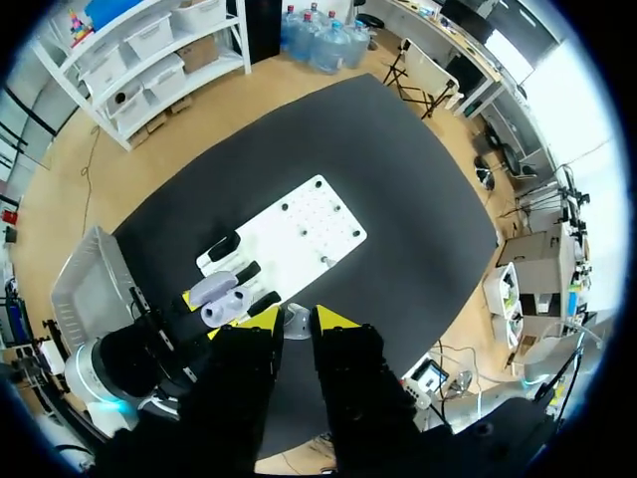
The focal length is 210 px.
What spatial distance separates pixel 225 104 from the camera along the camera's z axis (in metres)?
1.250

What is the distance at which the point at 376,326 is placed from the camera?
0.381 m

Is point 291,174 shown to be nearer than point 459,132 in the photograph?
Yes

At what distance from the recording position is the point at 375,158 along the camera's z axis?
1.449 feet

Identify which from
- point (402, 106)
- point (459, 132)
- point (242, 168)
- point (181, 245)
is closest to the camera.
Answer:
point (181, 245)

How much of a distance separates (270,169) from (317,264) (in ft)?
0.687

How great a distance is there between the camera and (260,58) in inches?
51.81

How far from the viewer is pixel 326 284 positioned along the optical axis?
0.385 m

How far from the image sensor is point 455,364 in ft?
3.579

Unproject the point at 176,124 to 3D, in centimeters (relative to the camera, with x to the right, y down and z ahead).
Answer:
(-94.7, -78.9, 119.1)

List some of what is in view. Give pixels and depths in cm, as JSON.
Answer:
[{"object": "case", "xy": [220, 296], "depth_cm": 16.5}]

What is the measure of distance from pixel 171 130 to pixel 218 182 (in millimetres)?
1289

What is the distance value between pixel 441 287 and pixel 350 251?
251mm

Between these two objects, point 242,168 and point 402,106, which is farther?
point 402,106

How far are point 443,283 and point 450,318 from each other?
99 mm

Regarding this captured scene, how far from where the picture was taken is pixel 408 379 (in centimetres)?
48.7

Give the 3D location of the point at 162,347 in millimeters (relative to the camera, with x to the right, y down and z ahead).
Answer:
(-142, 115, 151)

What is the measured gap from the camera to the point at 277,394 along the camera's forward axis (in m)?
0.334
